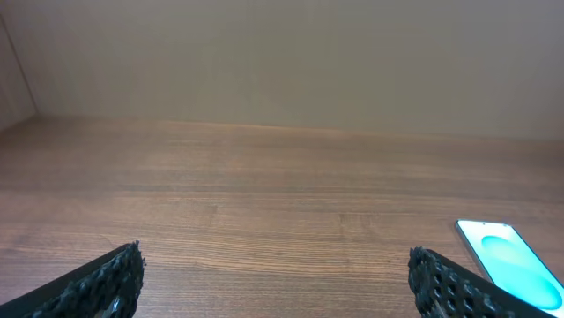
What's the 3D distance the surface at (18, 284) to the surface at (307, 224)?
Just about 30.4 centimeters.
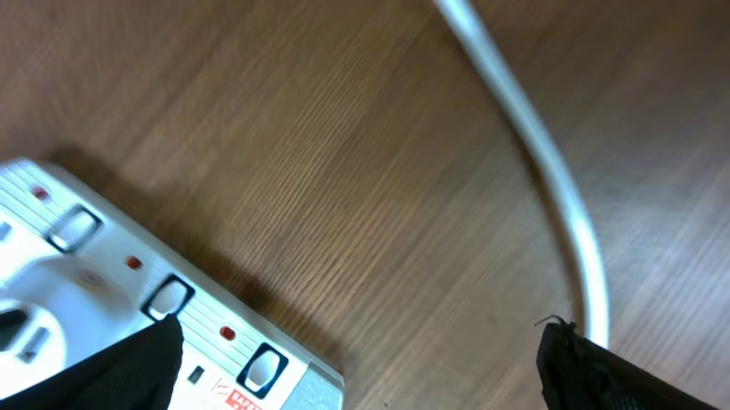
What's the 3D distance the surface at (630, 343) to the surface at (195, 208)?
Just about 23.8 centimeters.
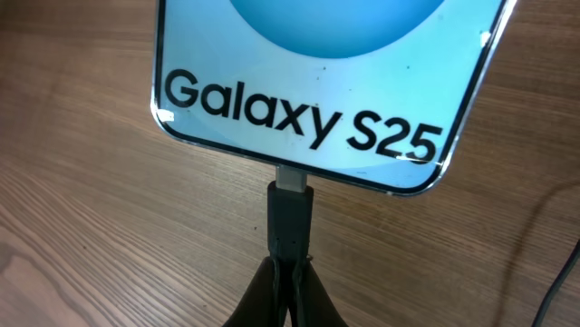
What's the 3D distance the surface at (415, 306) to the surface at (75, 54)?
Just about 61.2 centimeters.
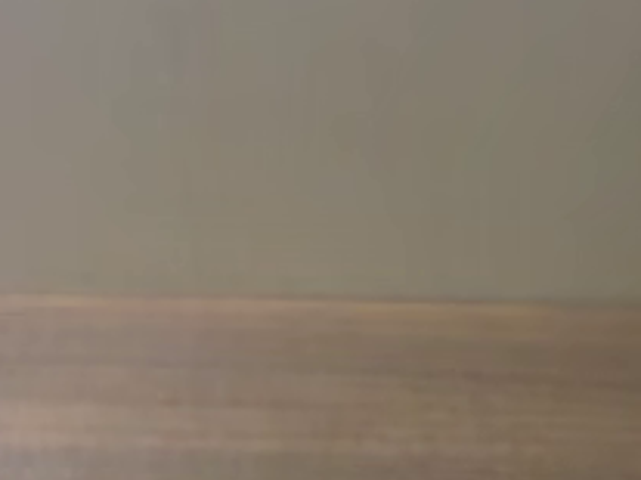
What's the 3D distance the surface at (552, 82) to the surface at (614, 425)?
Just about 21.2 centimeters.
